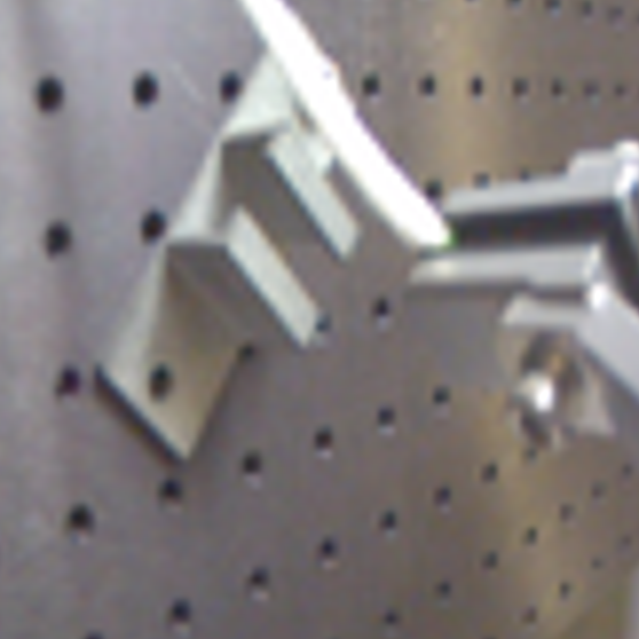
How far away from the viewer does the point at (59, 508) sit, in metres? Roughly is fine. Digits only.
0.18
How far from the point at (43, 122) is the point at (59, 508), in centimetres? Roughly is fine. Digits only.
7
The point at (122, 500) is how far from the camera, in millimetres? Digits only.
195
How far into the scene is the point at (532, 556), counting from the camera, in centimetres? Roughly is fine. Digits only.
31
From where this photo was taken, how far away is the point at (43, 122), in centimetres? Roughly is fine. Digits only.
18
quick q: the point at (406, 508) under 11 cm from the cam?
no
